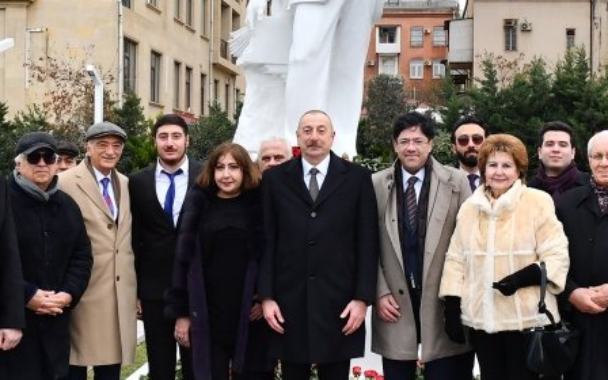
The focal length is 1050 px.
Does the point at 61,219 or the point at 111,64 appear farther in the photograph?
the point at 111,64

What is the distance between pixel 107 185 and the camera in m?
6.16

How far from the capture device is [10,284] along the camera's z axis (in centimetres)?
529

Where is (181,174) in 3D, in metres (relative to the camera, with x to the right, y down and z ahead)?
(-0.72, -0.09, 6.24)

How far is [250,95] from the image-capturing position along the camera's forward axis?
28.6ft

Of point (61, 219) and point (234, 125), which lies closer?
point (61, 219)

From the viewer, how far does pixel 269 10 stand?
9.02 metres

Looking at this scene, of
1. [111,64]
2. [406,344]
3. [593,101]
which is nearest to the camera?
[406,344]

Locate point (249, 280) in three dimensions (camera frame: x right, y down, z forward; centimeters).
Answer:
(-30, 49, 577)

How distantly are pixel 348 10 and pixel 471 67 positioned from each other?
61.5 meters

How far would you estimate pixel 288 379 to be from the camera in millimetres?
5743

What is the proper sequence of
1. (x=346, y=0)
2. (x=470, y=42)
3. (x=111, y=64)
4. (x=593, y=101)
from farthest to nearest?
(x=470, y=42) > (x=111, y=64) > (x=593, y=101) > (x=346, y=0)

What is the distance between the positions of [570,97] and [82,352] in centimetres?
1333

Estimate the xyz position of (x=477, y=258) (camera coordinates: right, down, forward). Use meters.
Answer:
(0.88, 0.35, 5.34)

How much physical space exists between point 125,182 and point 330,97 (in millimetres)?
2603

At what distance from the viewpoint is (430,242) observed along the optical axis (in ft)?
18.5

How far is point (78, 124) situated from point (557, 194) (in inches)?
774

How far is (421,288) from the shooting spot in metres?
5.66

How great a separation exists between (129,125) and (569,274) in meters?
20.9

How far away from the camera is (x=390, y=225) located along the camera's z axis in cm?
573

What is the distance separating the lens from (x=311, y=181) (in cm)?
573

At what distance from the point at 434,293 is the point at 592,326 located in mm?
836

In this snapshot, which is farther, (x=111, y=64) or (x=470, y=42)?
(x=470, y=42)
